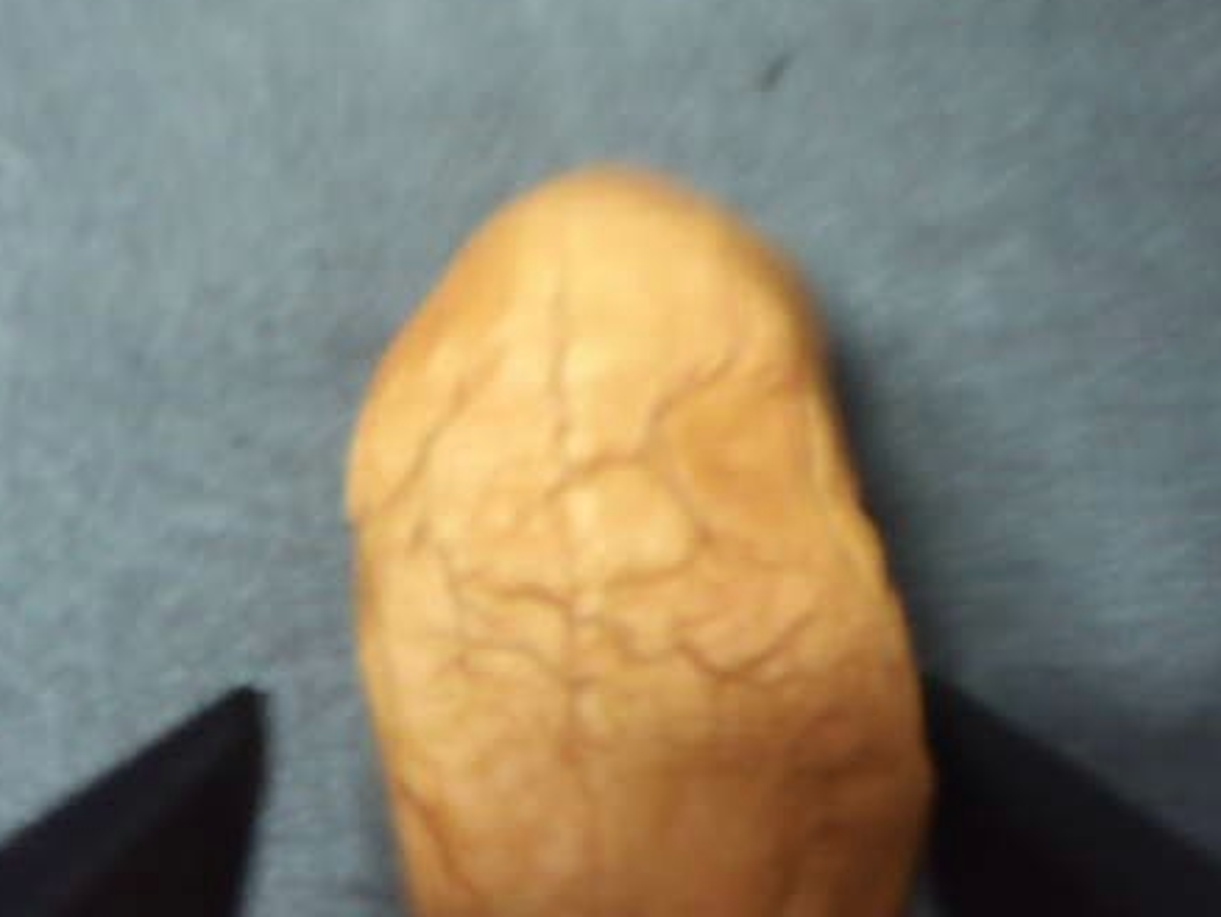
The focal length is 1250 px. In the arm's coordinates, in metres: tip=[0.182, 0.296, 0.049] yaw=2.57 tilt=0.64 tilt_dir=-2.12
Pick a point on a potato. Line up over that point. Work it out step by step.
Potato: pixel (634, 653)
Spot straight below the gripper: (592, 724)
Error right in the picture ~ 0.003 m
Error up in the picture ~ 0.006 m
Picture right, in the arm's axes = (cos(yaw), sin(yaw)) = (cos(2.57), sin(2.57)) = (-0.841, 0.541)
Picture up, in the arm's axes = (-sin(yaw), cos(yaw)) = (-0.541, -0.841)
Move = error right * picture right + error up * picture up = 0.003 * (-0.841, 0.541) + 0.006 * (-0.541, -0.841) = (-0.006, -0.003) m
Goal = tip + move = (0.182, 0.296) + (-0.006, -0.003) = (0.176, 0.293) m
Distance to move = sqrt((-0.006)**2 + (-0.003)**2) = 0.007 m
Lined up before the move (within 0.02 m)? 0.007 < 0.02, so yes
